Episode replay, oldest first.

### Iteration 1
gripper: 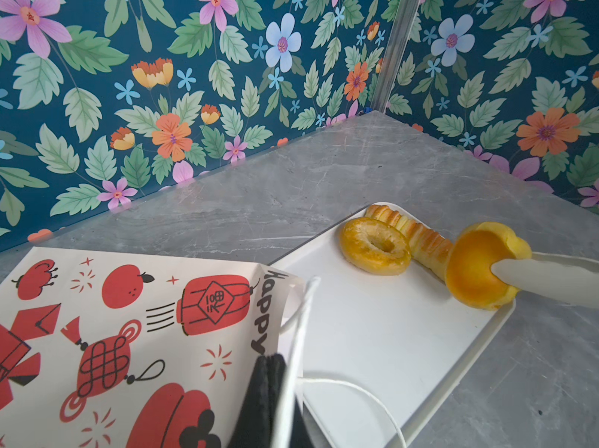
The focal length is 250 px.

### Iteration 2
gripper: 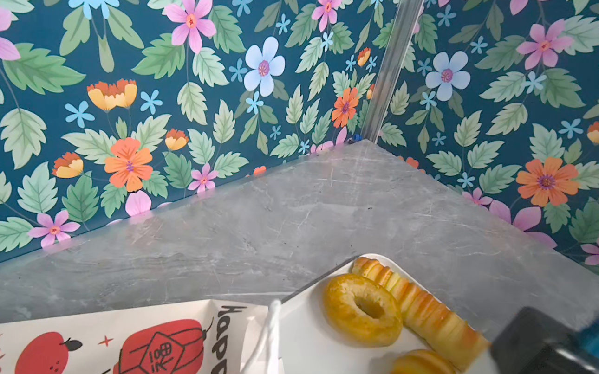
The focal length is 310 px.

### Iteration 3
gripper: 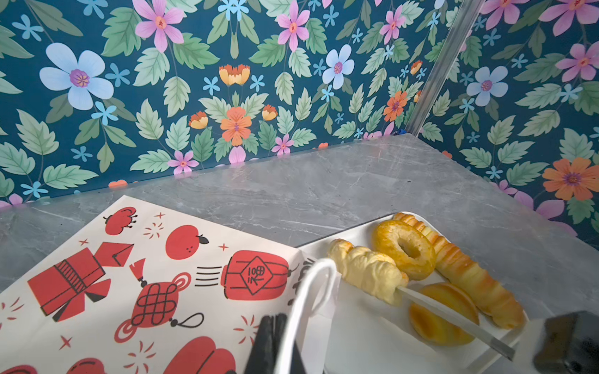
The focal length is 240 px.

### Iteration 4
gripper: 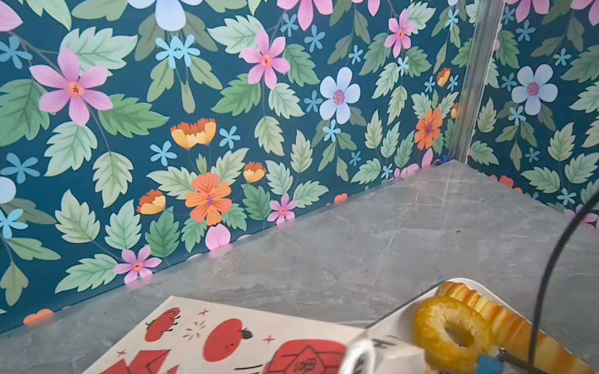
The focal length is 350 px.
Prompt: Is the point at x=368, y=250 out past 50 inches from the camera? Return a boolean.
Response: false

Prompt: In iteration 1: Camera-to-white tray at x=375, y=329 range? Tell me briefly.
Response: 12 inches.

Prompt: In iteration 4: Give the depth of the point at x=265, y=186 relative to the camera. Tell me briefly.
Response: Maybe 24 inches.

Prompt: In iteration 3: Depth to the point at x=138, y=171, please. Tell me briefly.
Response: 18 inches or so.

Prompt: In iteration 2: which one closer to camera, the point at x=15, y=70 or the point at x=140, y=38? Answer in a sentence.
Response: Pretty sure it's the point at x=15, y=70.

